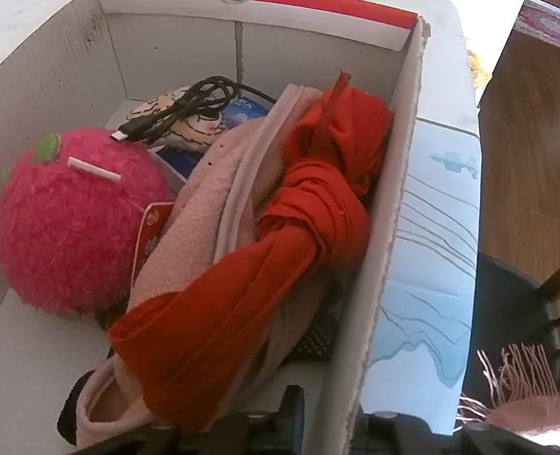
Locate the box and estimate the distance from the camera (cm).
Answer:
(14,90), 20.8 cm

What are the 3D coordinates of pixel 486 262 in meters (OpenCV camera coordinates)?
(0.322, 0.048, 0.617)

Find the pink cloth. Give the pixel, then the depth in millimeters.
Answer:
[198,224], 178 millimeters

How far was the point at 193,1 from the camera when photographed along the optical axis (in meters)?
0.235

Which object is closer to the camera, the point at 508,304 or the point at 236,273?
the point at 236,273

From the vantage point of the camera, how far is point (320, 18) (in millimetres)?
224

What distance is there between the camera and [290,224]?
0.166 meters

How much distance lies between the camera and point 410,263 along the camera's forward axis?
0.801 feet

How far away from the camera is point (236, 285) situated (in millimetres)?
143

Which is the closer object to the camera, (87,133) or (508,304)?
(87,133)

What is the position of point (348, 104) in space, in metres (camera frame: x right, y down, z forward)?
(0.031, -0.060, 0.199)

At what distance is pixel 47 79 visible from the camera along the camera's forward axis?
233 mm

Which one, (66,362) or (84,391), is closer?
(84,391)

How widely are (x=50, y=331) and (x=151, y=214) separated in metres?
0.106

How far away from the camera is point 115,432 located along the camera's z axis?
0.132 metres

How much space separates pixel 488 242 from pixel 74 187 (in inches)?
47.36

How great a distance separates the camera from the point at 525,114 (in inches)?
59.81

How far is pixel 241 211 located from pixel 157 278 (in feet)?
0.151

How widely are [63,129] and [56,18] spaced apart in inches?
3.06

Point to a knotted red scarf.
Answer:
(296, 235)

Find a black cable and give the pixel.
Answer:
(185,107)

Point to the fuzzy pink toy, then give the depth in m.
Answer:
[70, 228], 0.165 m
